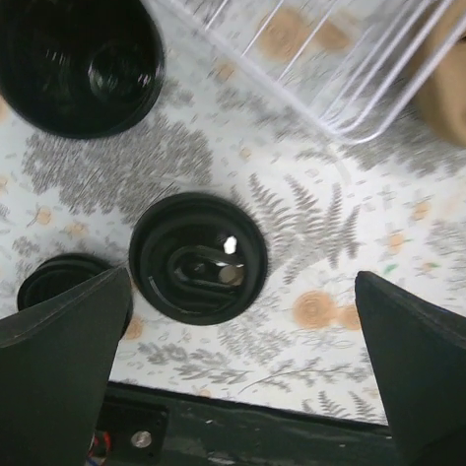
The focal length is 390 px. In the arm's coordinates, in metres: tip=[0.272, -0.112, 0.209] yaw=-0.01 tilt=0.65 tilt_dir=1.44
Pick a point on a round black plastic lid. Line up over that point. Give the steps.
Round black plastic lid: at (198, 251)
Spot straight below the gripper: (229, 231)
Gap right in the image ≈ -0.019 m
Gap up in the image ≈ -0.012 m
Image right, in the arm's axes = (cos(yaw), sin(yaw)) = (cos(-0.01), sin(-0.01)) = (1.000, -0.010)
Image up, in the arm's axes = (-sin(yaw), cos(yaw)) = (0.010, 1.000)
Move = gap right · image right + gap up · image up = -0.019 · (1.000, -0.010) + (-0.012) · (0.010, 1.000) = (-0.019, -0.012) m
New position = tip + move = (0.272, -0.112) + (-0.019, -0.012) = (0.253, -0.124) m
Length of the move = √((-0.019)² + (-0.012)²) = 0.022 m
Lined up already (within 0.02 m)? 0.022 ≥ 0.02, so no
